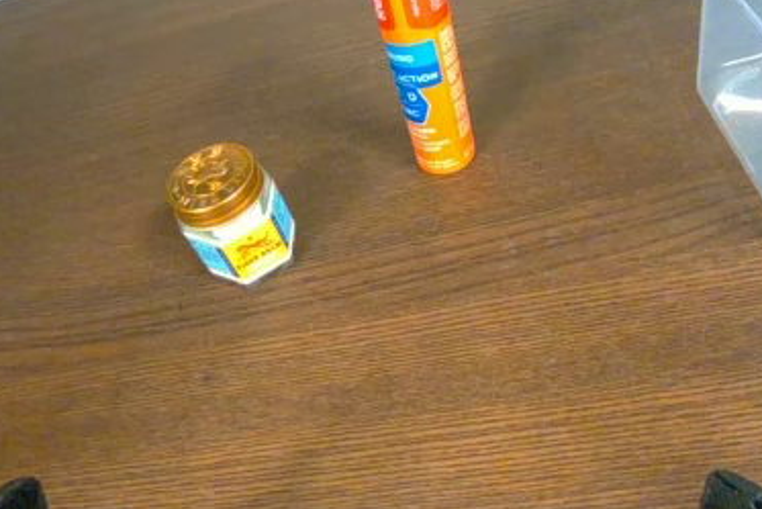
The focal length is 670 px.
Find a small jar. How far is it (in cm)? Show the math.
Position in the image: (225, 201)
Opposite edges: (200, 150), (263, 276)
Span in pixels = sqrt((263 - 200)^2 + (276 - 150)^2) = 141 px
Actual span: about 5.9 cm
Distance = focal length * actual span / span in pixels = 670 * 5.9 / 141 = 28.0 cm
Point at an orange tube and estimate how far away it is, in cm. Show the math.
Position in the image: (425, 60)
Opposite edges: (388, 43), (452, 30)
Span in pixels = sqrt((452 - 388)^2 + (43 - 30)^2) = 65 px
Actual span: about 2.5 cm
Distance = focal length * actual span / span in pixels = 670 * 2.5 / 65 = 25.8 cm
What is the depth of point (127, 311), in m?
0.304
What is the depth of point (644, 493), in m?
0.200
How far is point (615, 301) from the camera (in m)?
0.243
